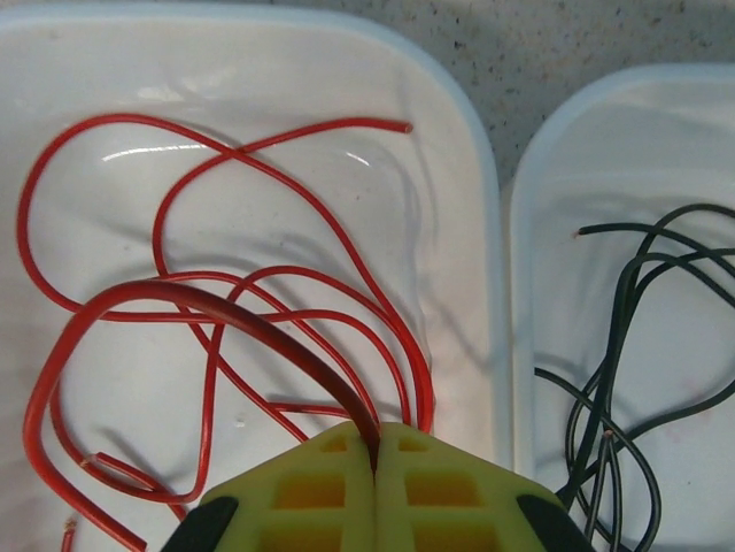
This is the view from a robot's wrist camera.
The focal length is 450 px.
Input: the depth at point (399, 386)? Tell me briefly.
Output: Looks like 17.3 cm.
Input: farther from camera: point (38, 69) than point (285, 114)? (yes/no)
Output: No.
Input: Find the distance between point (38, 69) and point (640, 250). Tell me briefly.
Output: 21.3 cm
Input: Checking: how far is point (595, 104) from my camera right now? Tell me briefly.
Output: The camera is 12.6 cm from point (595, 104).
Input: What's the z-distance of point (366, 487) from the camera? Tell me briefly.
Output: Estimated at 6.6 cm.
